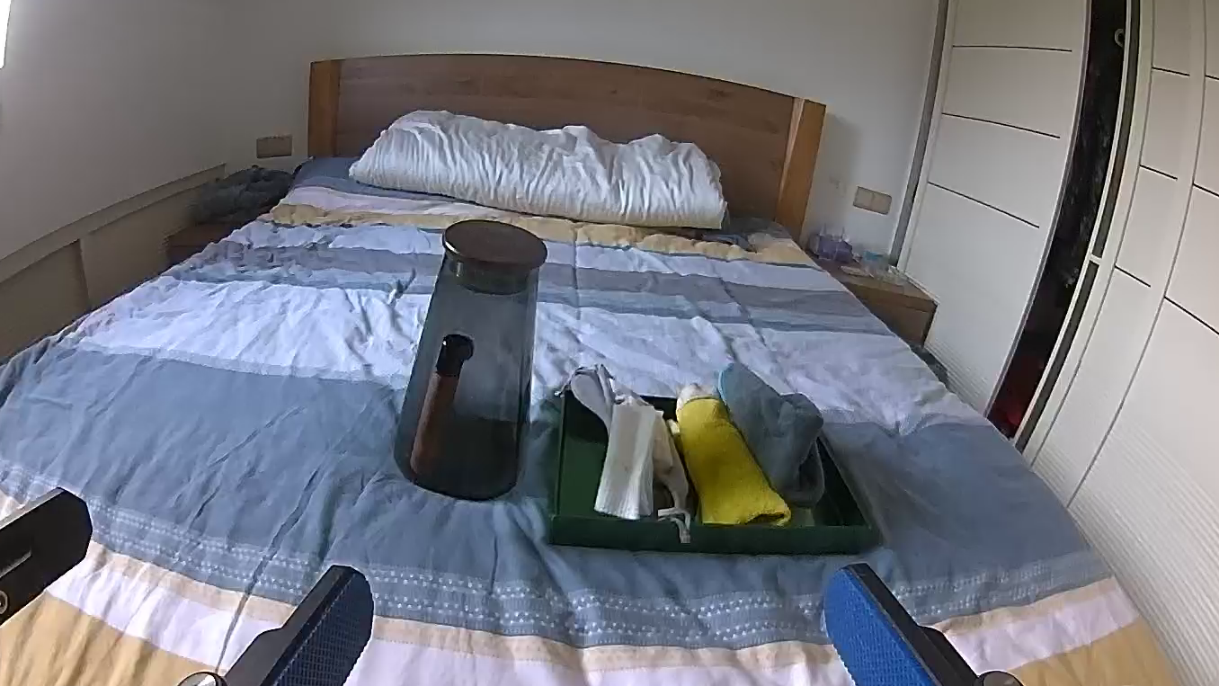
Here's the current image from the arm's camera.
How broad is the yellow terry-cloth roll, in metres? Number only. 0.067
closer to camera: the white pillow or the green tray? green tray
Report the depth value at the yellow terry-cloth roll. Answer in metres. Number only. 0.525
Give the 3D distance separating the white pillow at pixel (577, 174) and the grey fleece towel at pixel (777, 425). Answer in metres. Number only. 1.136
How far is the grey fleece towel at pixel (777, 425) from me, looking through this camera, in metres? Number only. 0.521
